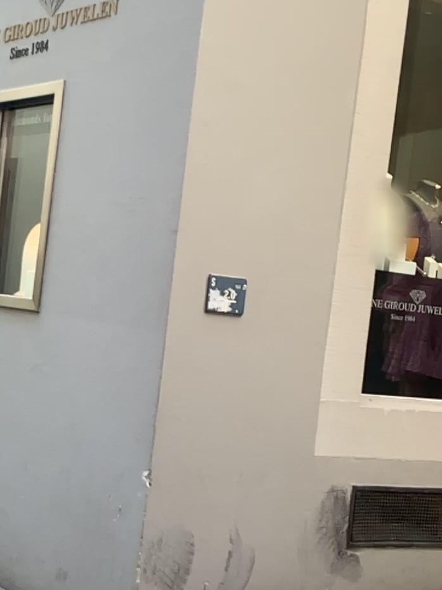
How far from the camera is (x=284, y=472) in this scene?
3.34 metres

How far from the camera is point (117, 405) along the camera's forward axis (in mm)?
3216

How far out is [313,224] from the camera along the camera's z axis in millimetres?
3360

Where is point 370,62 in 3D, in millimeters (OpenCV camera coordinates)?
(502, -782, 3470)

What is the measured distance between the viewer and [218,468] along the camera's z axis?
3.22m

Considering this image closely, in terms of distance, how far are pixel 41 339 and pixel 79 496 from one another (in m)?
0.59

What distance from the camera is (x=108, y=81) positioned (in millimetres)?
3412

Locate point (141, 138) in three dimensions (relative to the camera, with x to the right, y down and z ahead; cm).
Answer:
(-25, -50, 324)

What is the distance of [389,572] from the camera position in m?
3.64

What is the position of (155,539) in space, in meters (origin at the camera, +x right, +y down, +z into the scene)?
(-0.20, 0.76, 3.12)

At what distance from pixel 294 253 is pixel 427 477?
1.01 m

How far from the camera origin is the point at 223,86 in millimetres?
3150

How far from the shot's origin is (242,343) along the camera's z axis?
323 centimetres

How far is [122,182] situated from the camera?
10.8ft
